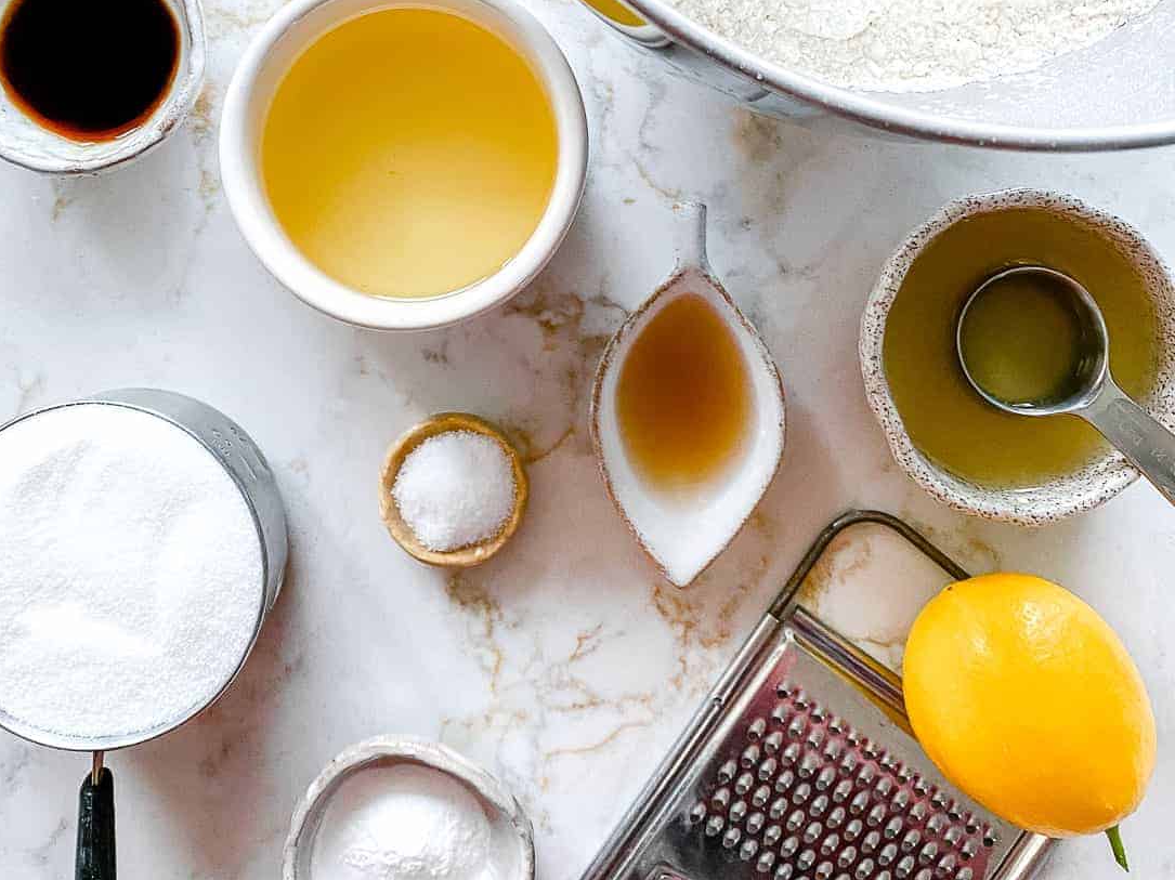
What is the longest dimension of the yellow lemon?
0.082 m
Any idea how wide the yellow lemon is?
0.055 m
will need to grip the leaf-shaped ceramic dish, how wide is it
0.052 m
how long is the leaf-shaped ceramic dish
0.102 m
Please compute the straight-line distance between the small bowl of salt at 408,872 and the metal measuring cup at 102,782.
0.084 m
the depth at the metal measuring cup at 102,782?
0.509 m
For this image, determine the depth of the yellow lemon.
0.493 m
